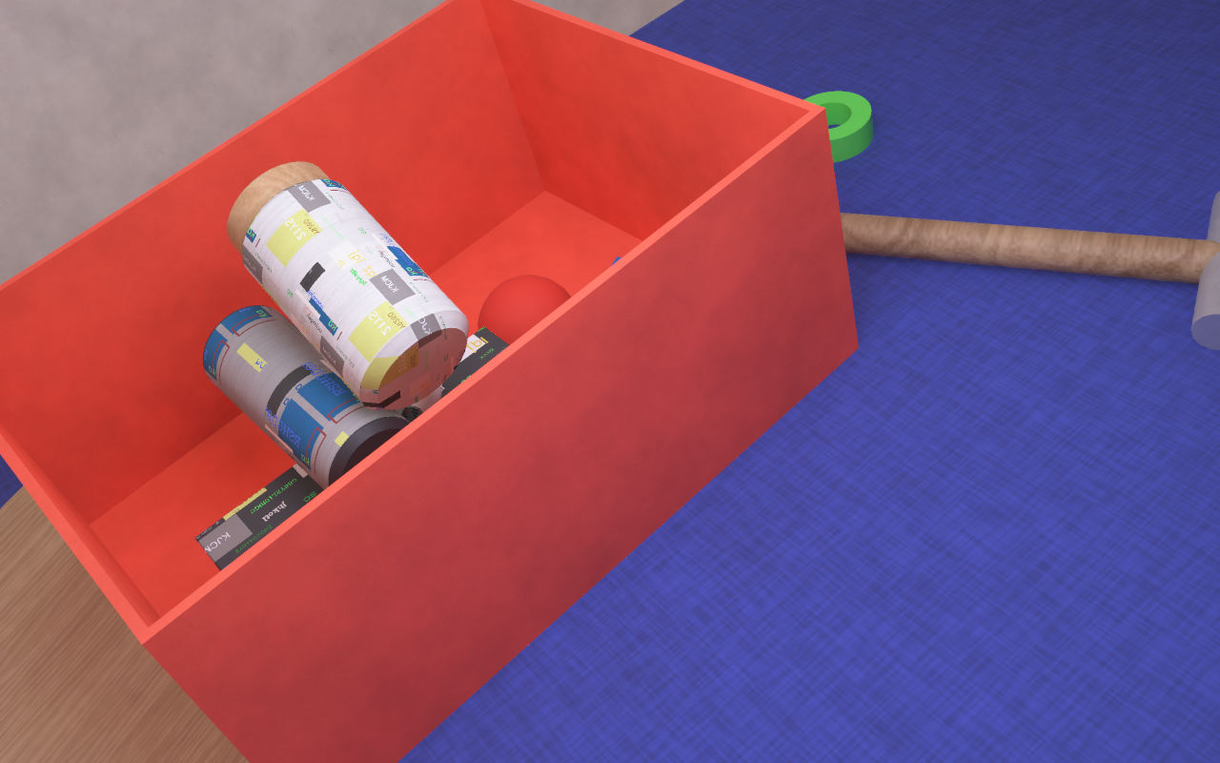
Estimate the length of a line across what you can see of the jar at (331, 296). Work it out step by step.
Actual size ≈ 6.3 cm
Edges: (297, 328), (393, 239)
Size in the image = √((393 − 297)² + (328 − 239)²) = 131 px
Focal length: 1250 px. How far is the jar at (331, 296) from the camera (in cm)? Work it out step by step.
Distance = focal length × actual size / size in the image = 1250 × 6.3 / 131 = 60.1 cm
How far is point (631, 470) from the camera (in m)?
0.64
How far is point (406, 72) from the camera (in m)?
0.80
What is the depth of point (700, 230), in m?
0.60
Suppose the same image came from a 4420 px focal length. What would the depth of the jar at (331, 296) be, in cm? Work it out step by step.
Distance = focal length × actual size / size in the image = 4420 × 6.3 / 131 = 212.6 cm
